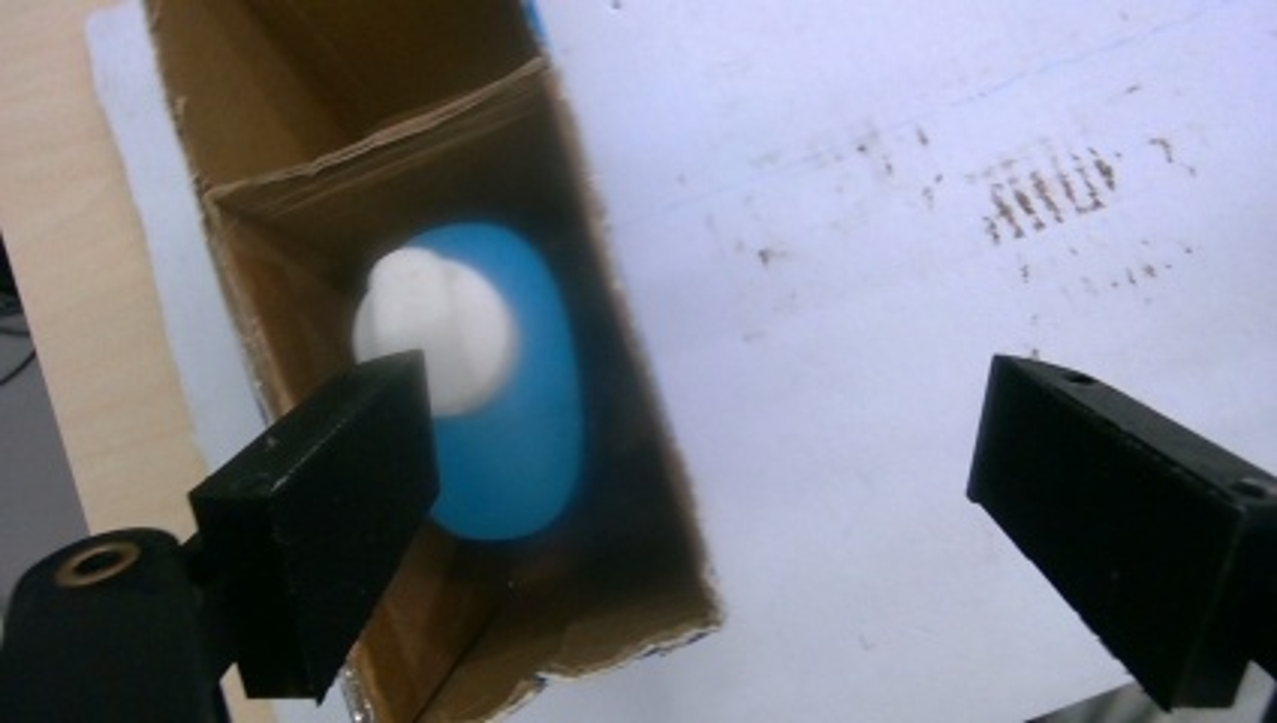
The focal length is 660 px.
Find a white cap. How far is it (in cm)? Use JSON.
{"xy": [432, 308], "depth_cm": 12.9}
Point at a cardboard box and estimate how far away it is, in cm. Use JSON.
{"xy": [368, 112], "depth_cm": 32.3}
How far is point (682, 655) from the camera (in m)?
0.316
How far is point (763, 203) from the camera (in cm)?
33.3
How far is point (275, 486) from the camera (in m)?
0.065
